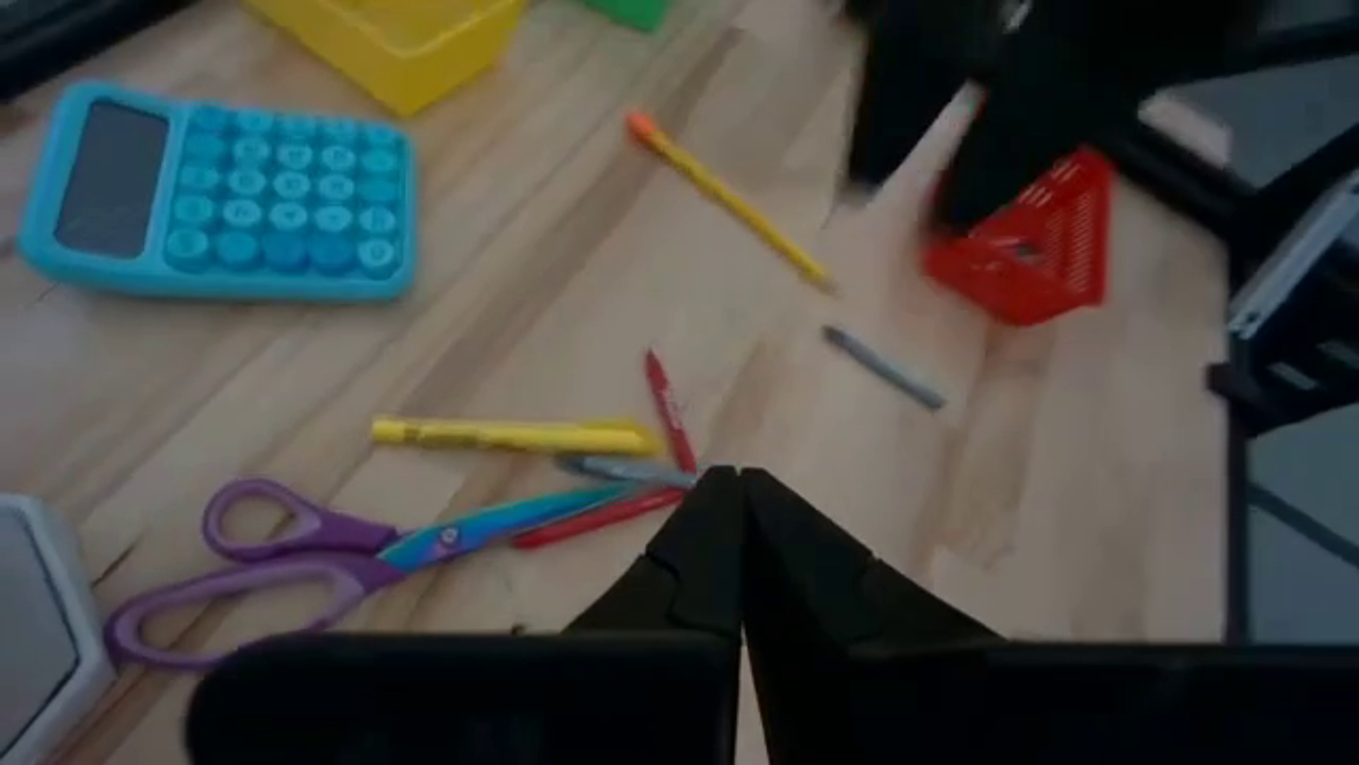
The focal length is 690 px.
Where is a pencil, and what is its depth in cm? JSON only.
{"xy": [644, 128], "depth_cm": 45.3}
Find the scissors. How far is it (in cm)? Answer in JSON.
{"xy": [355, 553], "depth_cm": 28.8}
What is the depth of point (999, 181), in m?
0.169
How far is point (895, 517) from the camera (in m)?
0.383
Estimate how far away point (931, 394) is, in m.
0.426
